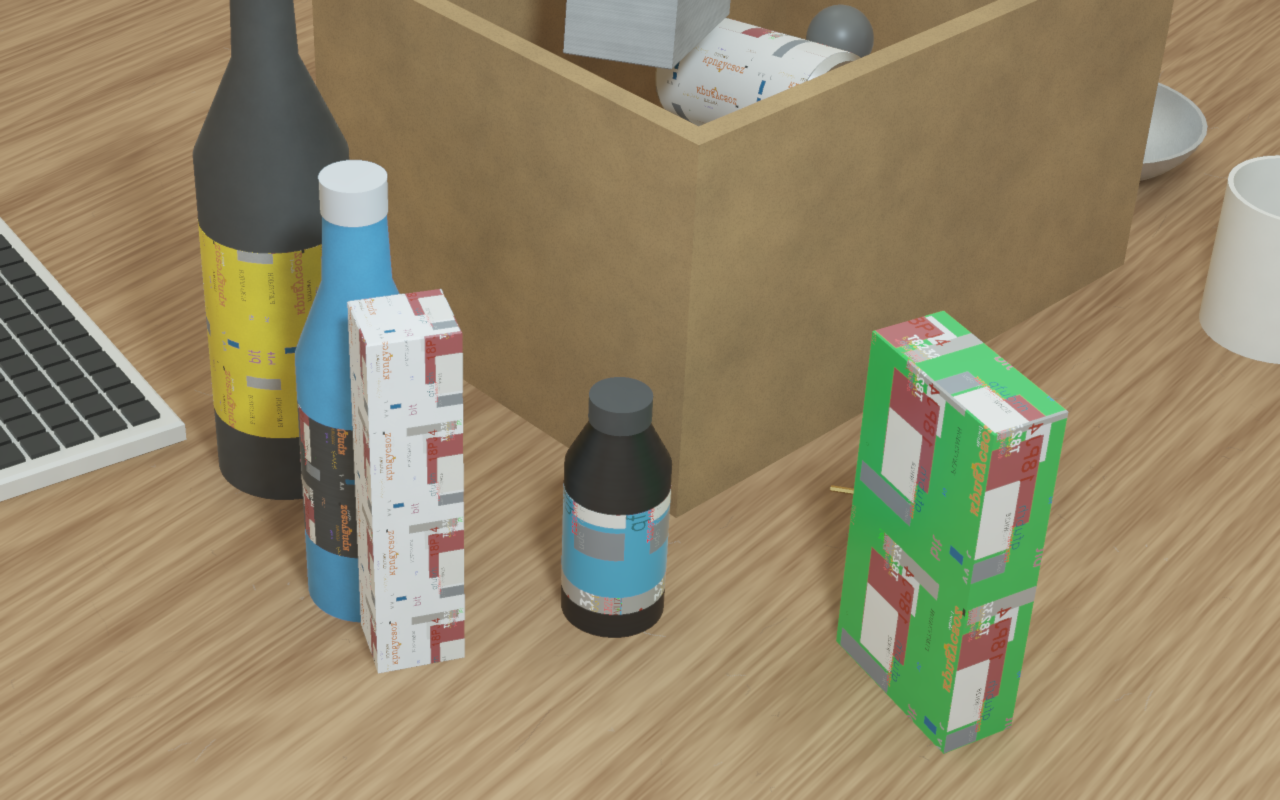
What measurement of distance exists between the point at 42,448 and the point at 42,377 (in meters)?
0.07

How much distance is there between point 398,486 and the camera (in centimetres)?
98.5

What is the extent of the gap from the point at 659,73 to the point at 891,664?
42.8 centimetres

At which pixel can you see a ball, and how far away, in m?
(842, 30), 1.275 m

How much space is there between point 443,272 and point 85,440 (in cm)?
21.5

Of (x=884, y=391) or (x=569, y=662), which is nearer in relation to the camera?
(x=884, y=391)

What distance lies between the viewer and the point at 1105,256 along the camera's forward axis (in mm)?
1366

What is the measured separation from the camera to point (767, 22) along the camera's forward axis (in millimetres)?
1494

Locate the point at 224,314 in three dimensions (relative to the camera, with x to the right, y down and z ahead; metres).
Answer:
(-0.208, -0.043, 1.096)

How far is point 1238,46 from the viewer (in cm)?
166.6

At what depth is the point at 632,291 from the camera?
3.632ft

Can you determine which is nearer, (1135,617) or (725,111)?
(1135,617)

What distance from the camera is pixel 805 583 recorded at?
1.11 m

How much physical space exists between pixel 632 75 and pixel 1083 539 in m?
0.46

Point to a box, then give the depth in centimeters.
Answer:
(408, 477), 98.4 centimeters

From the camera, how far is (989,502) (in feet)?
3.06

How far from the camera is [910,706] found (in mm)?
1027

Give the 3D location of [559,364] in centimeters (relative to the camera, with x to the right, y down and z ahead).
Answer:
(-4.3, -1.9, 117.7)

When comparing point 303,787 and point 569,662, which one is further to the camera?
point 569,662
